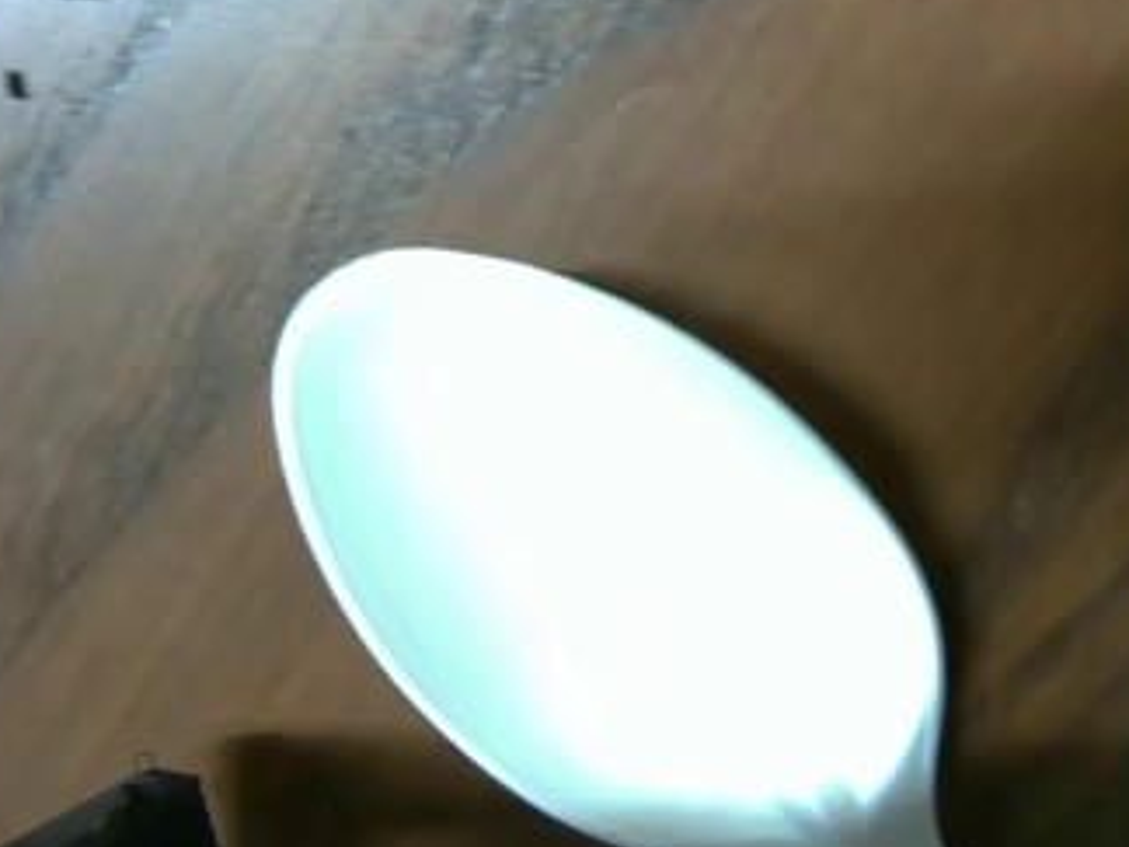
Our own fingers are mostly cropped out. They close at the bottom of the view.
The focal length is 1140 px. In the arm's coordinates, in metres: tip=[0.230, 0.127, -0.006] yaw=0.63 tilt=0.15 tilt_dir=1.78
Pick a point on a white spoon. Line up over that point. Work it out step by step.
White spoon: at (621, 573)
Spot straight below the gripper: (664, 796)
Gap right in the image ≈ -0.004 m
Gap up in the image ≈ 0.022 m
Image right, in the arm's axes = (cos(yaw), sin(yaw)) = (cos(0.63), sin(0.63)) = (0.808, 0.589)
Image up, in the arm's axes = (-sin(yaw), cos(yaw)) = (-0.589, 0.808)
Move = gap right × image right + gap up × image up = -0.004 × (0.808, 0.589) + 0.022 × (-0.589, 0.808) = (-0.016, 0.015) m
New position = tip + move = (0.230, 0.127) + (-0.016, 0.015) = (0.214, 0.142) m
Distance to move = √((-0.016)² + 0.015²) = 0.022 m
Already lined up (within 0.02 m)? 0.022 ≥ 0.02, so no
